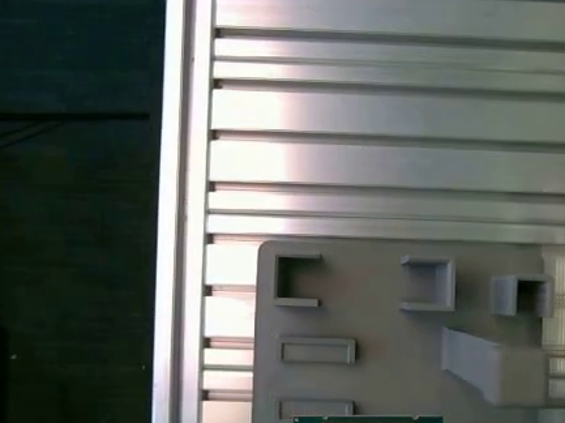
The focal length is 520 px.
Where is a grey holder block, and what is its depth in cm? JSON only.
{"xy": [510, 374], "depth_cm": 25.2}
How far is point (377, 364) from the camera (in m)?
0.39
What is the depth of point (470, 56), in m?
0.40
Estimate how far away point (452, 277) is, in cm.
35.2
